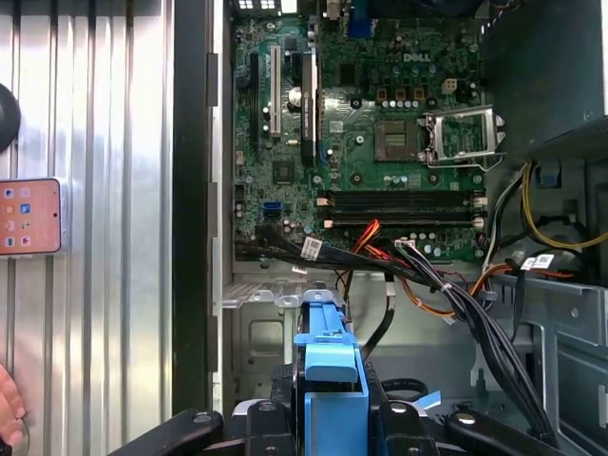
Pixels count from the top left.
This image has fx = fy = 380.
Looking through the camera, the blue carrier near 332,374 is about 125mm away.
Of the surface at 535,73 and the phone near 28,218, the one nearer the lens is the surface at 535,73.
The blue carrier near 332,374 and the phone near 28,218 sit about 385mm from each other.
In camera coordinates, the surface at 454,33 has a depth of 374mm.
